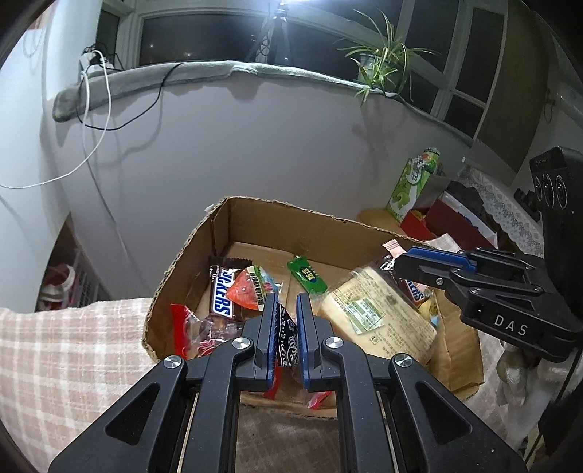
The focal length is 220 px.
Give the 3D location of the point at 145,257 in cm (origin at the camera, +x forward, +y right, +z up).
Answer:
(59.1, -43.5, -4.7)

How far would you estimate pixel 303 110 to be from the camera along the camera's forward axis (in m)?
0.47

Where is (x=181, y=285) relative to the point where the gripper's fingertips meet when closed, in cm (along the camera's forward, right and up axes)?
(2.1, -7.9, 0.3)

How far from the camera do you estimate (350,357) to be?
0.227 feet

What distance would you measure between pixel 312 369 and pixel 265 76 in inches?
20.03

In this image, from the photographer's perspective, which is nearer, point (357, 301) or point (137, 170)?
point (357, 301)

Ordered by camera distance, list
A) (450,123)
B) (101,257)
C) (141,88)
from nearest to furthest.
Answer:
(141,88) < (101,257) < (450,123)

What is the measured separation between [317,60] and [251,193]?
40.3 cm

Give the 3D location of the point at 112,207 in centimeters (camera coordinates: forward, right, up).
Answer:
(44.3, -44.9, 8.9)

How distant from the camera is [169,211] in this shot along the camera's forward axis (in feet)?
1.72

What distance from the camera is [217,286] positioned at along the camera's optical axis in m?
0.18

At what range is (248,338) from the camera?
0.08 meters

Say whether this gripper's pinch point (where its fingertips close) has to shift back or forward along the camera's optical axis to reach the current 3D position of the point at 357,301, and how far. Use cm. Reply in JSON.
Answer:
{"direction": "forward", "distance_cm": 4.5}

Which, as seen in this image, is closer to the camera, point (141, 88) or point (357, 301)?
point (357, 301)

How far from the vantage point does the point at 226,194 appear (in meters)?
0.56

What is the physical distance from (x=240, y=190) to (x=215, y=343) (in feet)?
1.60

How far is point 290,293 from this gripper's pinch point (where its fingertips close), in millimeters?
81

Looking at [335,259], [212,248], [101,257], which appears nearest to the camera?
[212,248]

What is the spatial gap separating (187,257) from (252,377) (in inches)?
4.56

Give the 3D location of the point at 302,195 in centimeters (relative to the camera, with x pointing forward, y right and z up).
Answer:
(65.5, 4.4, 13.6)

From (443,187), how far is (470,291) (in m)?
0.85

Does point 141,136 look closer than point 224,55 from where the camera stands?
Yes

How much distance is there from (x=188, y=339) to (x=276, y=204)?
142 mm

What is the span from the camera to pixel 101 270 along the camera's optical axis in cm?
54.9

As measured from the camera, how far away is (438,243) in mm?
331

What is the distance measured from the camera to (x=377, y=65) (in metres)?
0.37

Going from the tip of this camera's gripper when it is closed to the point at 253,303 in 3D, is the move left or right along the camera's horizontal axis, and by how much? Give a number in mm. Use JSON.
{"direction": "left", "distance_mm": 26}
